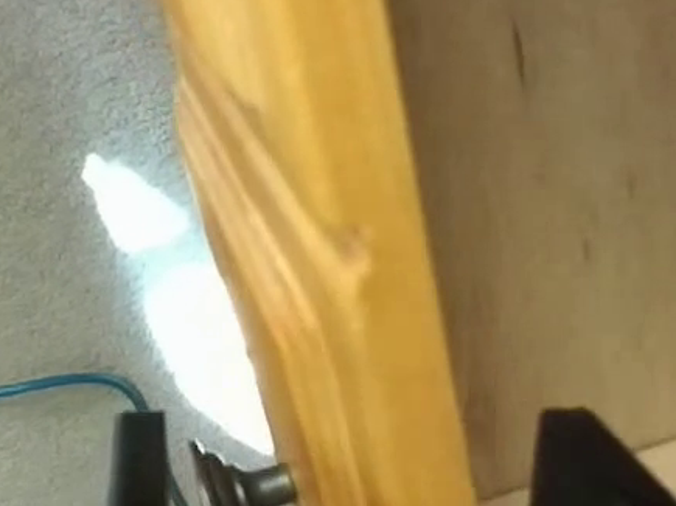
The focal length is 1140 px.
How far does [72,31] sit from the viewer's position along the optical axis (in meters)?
0.807

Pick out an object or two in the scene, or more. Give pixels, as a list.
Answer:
- dark round knob [235,503]

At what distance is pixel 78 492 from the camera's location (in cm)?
97.6

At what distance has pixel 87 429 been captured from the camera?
95.0 centimetres

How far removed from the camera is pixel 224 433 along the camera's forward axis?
0.992 meters

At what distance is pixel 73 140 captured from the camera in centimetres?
84.0
